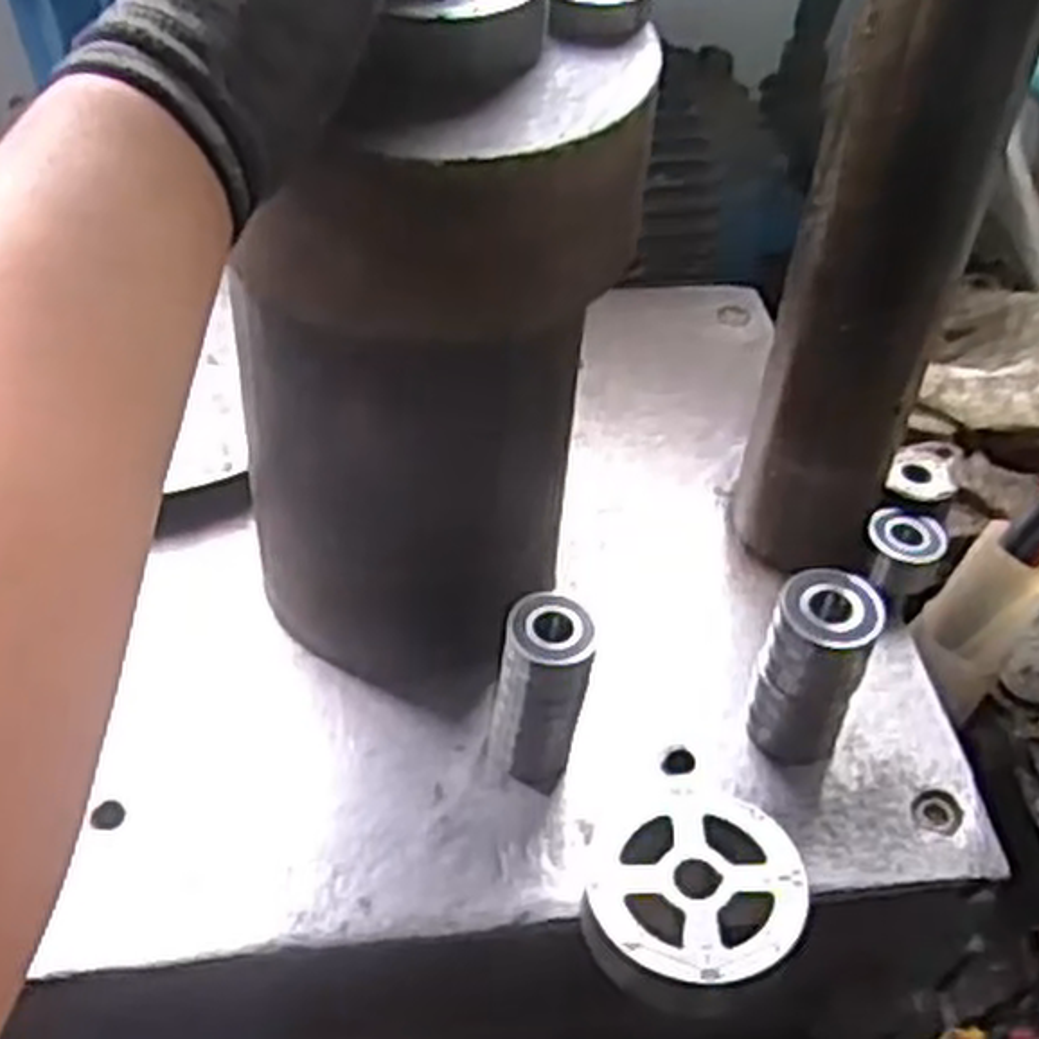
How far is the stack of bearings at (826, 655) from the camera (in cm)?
53.8
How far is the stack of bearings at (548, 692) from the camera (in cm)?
51.7
